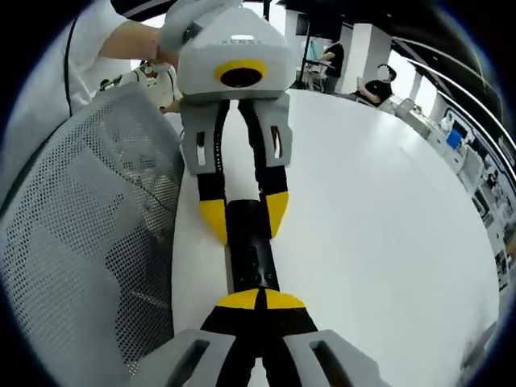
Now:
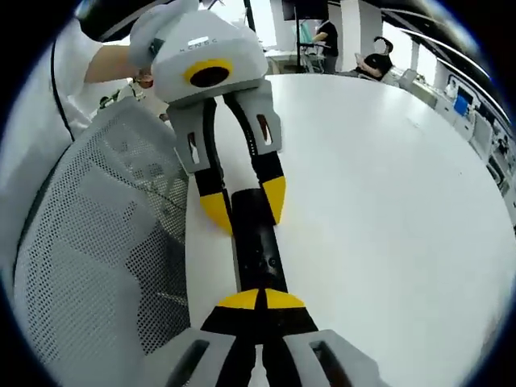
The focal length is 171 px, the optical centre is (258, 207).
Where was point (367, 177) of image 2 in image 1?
[359, 201]
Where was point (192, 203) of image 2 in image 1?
[185, 205]
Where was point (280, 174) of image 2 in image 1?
[285, 189]
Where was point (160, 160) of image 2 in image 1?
[154, 154]
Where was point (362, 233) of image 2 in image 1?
[352, 254]
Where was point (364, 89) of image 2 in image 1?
[363, 114]
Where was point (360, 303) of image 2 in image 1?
[347, 320]
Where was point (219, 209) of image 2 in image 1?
[217, 216]
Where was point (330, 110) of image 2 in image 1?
[330, 130]
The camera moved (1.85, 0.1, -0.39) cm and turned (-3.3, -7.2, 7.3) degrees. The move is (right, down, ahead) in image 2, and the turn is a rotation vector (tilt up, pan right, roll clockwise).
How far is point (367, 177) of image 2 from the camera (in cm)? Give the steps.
In image 1: (359, 201)
Lens distortion: too large to triangulate
Depth by eye ~ 19.2 cm
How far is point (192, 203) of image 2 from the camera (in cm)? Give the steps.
In image 1: (185, 205)
Lens distortion: too large to triangulate
Depth by eye ~ 20.2 cm
